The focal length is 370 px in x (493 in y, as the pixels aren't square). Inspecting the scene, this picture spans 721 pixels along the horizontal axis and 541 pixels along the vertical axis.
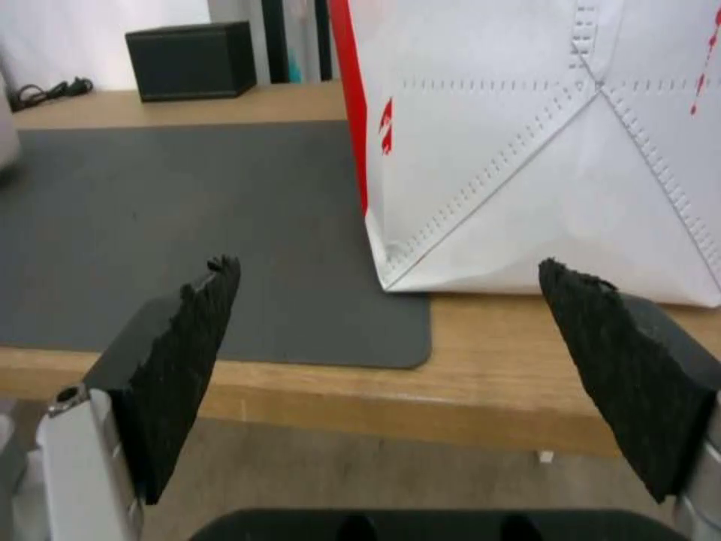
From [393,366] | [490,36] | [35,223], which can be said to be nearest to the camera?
[490,36]

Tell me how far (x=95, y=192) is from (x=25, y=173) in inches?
5.51

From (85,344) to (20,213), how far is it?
24.9 centimetres

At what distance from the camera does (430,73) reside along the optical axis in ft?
0.659

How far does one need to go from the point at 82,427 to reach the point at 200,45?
74.5cm

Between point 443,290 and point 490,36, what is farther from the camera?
point 443,290

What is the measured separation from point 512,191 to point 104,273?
329mm

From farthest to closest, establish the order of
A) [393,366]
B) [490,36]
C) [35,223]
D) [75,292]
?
[35,223] > [75,292] > [393,366] > [490,36]

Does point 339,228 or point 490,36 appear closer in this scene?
point 490,36

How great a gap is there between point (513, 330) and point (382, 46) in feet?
0.520

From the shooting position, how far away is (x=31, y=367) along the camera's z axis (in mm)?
246

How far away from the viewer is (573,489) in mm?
1028

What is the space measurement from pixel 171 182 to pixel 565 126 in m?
0.424

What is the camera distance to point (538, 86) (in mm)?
193

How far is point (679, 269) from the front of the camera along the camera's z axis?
22.3cm

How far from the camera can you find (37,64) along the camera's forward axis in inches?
34.36

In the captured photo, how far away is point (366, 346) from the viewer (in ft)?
0.789

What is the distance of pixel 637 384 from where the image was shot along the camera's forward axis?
0.288ft

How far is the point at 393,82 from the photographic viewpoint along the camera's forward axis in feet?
0.679

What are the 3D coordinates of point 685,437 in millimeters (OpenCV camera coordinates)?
(67, 26, 76)

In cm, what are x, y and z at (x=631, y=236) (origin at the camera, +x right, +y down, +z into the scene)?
(16.0, -1.5, 21.7)

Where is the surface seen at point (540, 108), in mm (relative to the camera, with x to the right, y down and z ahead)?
(95, -65, 196)

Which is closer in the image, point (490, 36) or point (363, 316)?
point (490, 36)
